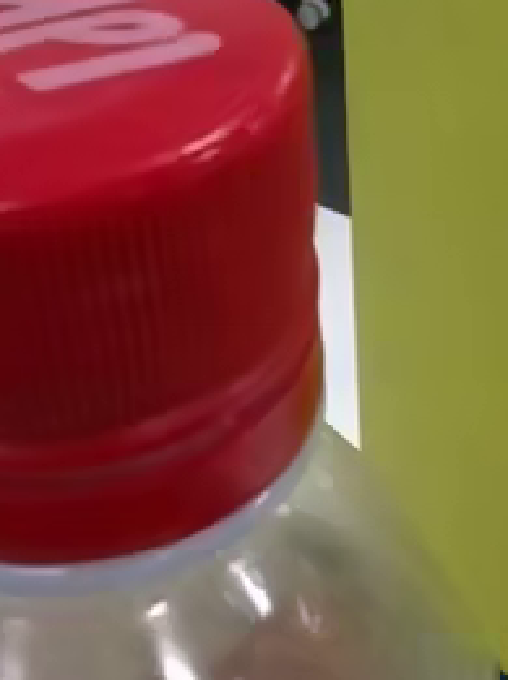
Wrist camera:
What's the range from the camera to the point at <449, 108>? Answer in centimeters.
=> Estimated at 14.6 centimeters.
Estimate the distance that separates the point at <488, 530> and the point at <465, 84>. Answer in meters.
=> Close to 0.086 meters.
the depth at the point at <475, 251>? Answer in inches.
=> It's 6.1 inches away.
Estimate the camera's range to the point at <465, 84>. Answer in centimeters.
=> Looks like 14.0 centimeters.
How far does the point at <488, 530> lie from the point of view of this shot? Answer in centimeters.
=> Depth: 19.1 centimeters.
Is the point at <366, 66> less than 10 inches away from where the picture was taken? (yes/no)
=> yes
